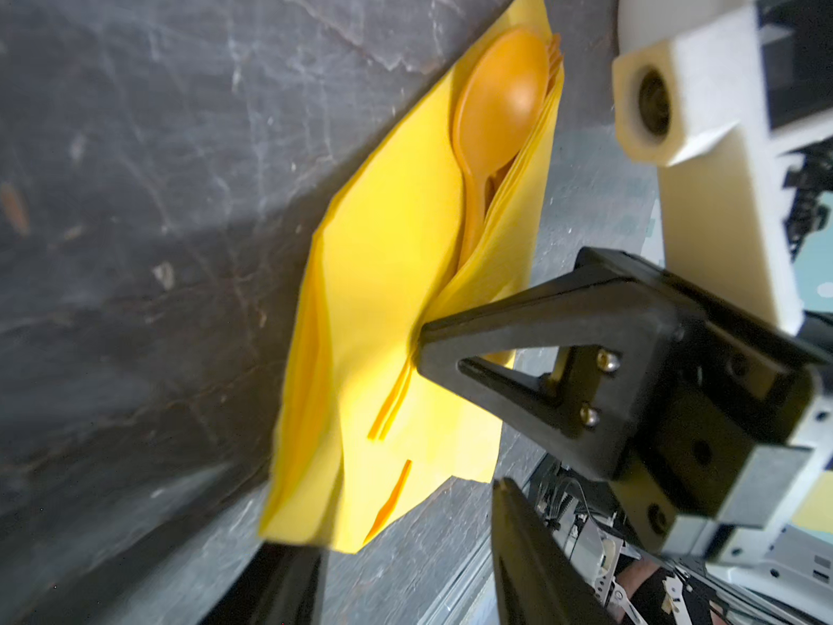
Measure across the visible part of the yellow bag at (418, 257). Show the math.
Physical size ≈ 16.7 cm
Edge pixels: (368, 541), (453, 66)
Apparent size = √((453 - 368)² + (541 - 66)²) = 483 px
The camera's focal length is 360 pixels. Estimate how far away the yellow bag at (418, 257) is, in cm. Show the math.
Distance = focal length × physical size / apparent size = 360 × 16.7 / 483 = 12.4 cm
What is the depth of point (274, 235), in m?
0.084
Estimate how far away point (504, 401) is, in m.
0.132
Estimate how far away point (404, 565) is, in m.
0.180
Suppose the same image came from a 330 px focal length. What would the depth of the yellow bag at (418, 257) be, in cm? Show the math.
Distance = focal length × physical size / apparent size = 330 × 16.7 / 483 = 11.4 cm
